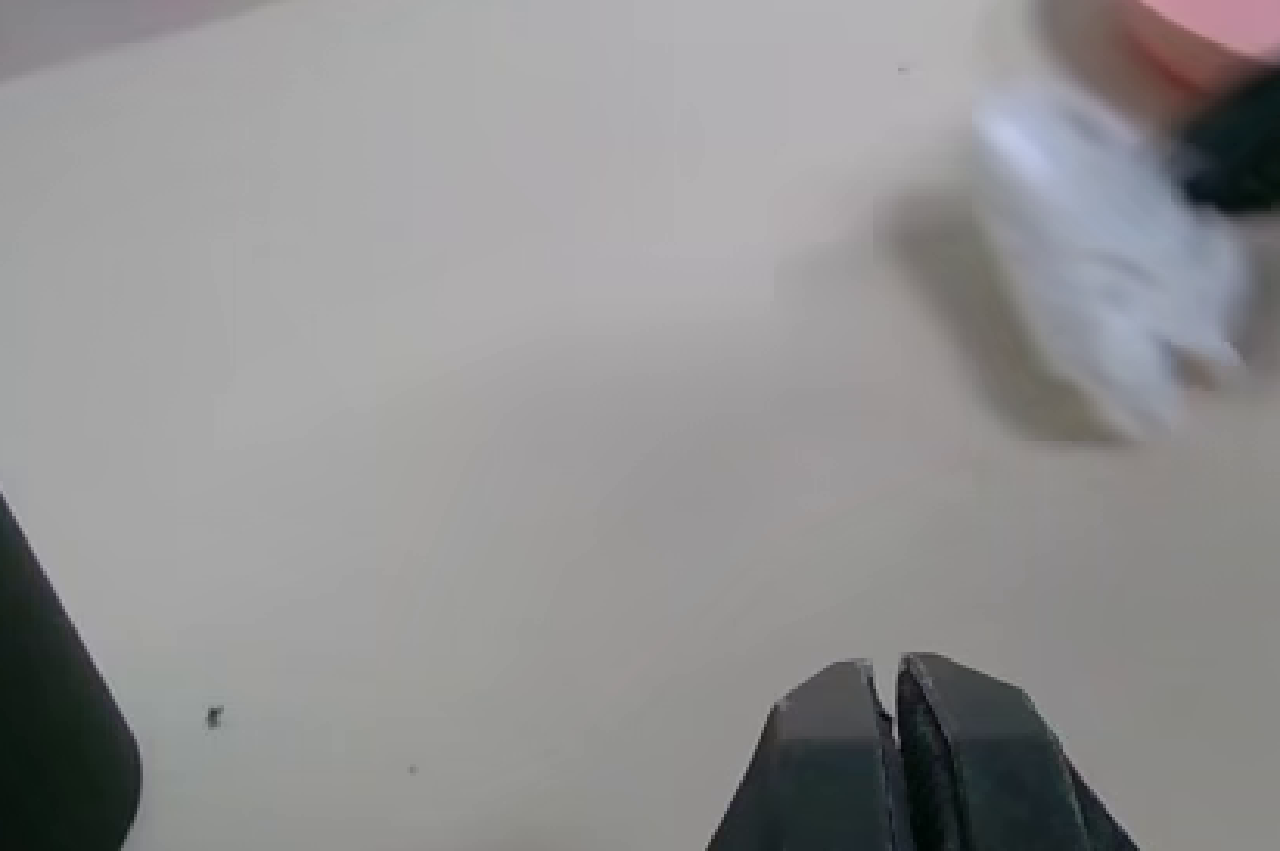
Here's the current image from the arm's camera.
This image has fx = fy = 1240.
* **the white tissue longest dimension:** 78 mm
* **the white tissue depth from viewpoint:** 261 mm
